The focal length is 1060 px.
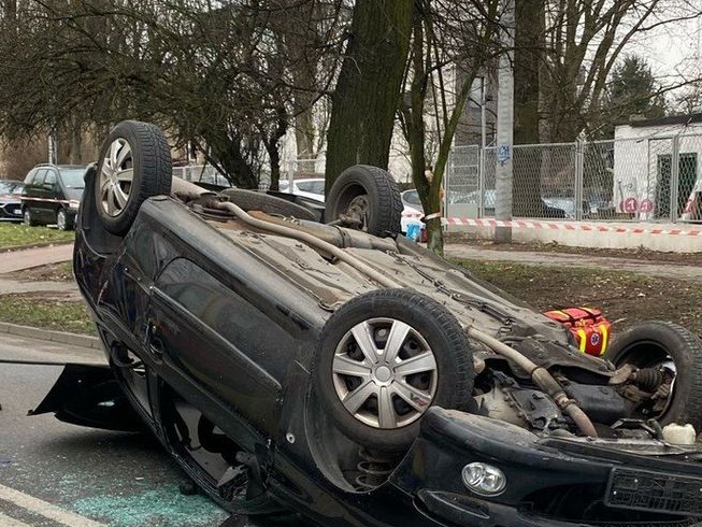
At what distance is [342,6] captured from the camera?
11750 millimetres

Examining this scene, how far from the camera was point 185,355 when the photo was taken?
15.6 feet

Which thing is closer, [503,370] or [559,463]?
[559,463]

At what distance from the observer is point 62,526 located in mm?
4773

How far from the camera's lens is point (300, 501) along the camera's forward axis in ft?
13.7

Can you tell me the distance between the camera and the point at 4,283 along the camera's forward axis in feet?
56.4

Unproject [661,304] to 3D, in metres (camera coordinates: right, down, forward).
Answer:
(3.29, 0.44, 11.08)

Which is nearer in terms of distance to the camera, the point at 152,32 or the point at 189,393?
the point at 189,393

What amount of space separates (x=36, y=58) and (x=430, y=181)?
4.98m

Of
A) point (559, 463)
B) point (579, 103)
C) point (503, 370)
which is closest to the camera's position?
point (559, 463)

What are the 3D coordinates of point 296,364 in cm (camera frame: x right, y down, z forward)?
(-22, 40, 423)

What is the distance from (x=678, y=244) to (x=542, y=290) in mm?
5279

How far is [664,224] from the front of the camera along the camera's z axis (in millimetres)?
17933

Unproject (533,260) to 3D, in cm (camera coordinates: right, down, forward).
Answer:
(288, -4, 1664)

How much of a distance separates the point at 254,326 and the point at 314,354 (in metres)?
0.46

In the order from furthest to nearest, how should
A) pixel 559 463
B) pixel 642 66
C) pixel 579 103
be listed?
pixel 642 66, pixel 579 103, pixel 559 463

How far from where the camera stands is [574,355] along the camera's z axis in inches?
179

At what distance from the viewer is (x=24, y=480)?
5.61 m

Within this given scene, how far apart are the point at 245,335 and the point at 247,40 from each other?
8.32 m

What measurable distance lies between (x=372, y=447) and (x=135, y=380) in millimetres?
1920

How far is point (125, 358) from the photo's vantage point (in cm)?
546

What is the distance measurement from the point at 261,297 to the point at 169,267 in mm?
674

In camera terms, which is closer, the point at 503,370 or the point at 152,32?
the point at 503,370
